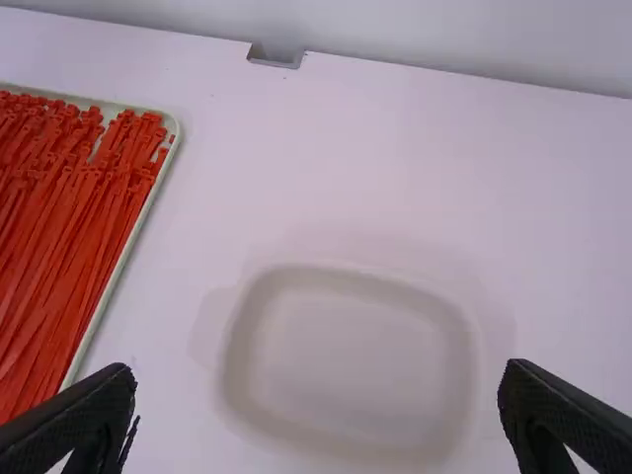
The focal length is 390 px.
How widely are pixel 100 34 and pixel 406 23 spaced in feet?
1.232

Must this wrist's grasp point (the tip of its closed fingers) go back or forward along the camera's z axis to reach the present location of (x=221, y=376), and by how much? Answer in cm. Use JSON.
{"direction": "forward", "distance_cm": 19.5}

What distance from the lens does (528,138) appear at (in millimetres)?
396

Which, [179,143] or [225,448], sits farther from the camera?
[179,143]

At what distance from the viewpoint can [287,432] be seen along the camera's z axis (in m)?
0.293

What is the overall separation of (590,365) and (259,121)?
0.380 metres

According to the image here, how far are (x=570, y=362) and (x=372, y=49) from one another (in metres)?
0.381

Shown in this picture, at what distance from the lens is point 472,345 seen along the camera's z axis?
0.281 metres

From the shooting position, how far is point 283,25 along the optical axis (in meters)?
0.453

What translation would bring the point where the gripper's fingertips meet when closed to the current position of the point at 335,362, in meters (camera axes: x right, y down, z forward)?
(0.014, 0.064, 0.221)

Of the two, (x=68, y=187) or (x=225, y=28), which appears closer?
(x=68, y=187)

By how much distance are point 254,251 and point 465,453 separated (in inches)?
9.06

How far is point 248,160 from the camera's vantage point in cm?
39.9

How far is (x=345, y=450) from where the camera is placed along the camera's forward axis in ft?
0.909

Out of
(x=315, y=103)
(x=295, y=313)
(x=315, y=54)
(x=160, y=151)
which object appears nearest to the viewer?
(x=295, y=313)

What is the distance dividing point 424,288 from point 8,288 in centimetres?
36.2

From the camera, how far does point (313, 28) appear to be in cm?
44.8

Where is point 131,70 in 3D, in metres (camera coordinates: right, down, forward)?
(-0.220, -0.203, 0.455)

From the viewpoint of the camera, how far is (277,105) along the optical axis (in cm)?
42.7

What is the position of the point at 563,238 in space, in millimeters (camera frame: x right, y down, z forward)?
(225, -3, 352)

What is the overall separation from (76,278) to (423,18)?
0.428 metres

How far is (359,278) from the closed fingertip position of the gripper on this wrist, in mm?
227

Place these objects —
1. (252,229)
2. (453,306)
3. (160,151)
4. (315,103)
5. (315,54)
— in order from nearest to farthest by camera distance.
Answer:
(453,306) < (252,229) < (160,151) < (315,103) < (315,54)

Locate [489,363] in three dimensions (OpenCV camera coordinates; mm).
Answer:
(140, 99, 312)

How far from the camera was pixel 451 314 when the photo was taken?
300 millimetres

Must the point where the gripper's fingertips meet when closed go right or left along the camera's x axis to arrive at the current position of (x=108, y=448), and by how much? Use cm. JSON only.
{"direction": "left", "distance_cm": 4.6}
